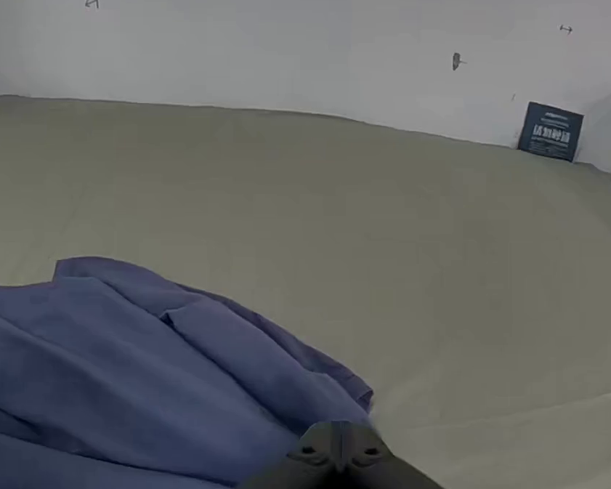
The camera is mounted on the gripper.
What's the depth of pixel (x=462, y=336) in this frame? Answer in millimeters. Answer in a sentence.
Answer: The distance between the lens and pixel (x=462, y=336) is 380 millimeters.
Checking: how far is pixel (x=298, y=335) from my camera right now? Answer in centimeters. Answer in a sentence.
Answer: Along the camera's viewing axis, pixel (x=298, y=335) is 37.0 centimeters out.
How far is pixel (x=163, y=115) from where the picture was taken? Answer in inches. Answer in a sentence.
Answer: Pixel (x=163, y=115) lies at roughly 35.9 inches from the camera.
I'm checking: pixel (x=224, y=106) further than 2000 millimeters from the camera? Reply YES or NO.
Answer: NO
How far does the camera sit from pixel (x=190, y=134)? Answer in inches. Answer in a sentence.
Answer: In camera coordinates, pixel (x=190, y=134) has a depth of 31.4 inches.
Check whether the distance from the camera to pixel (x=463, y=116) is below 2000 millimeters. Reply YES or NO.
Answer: YES
